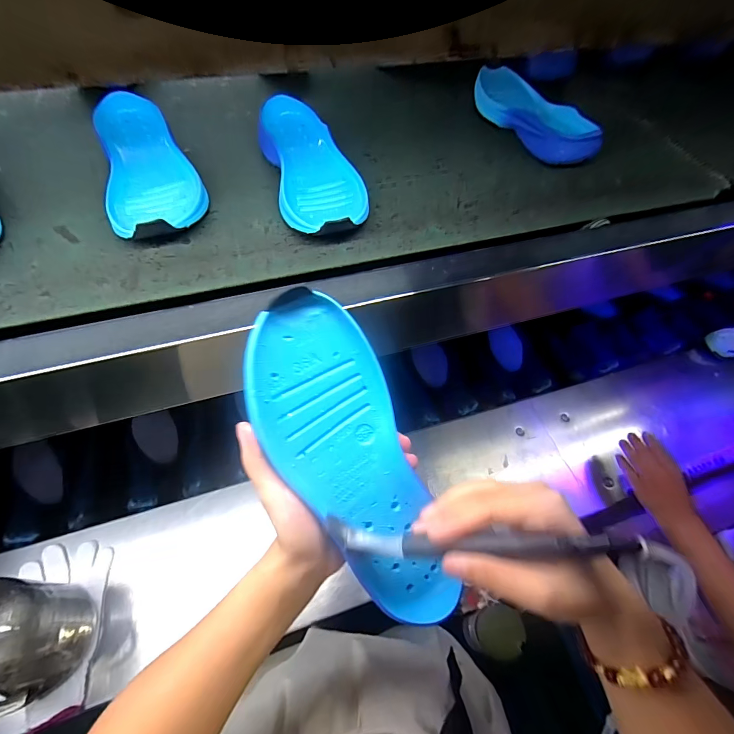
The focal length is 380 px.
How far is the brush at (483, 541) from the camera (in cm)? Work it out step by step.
Edge pixels: (327, 531), (637, 551)
Physical size across the line of sight ≈ 18.4 cm
Size in pixels = √((637 - 327)² + (551 - 531)²) = 311 px
Distance from the camera = focal length · physical size / size in pixels = 380 · 18.4 / 311 = 22.5 cm
